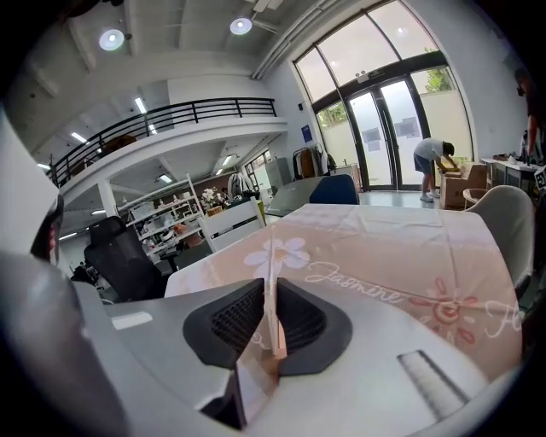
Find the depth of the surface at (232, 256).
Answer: 39 centimetres
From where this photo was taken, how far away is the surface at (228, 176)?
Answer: 617 centimetres
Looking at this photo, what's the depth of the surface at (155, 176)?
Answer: 375 centimetres
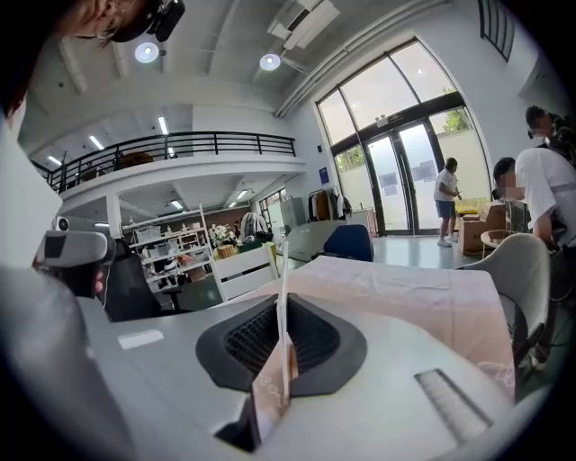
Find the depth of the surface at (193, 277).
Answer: 302 centimetres
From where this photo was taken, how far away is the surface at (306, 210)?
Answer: 479 centimetres
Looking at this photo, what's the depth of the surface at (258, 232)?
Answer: 162 centimetres
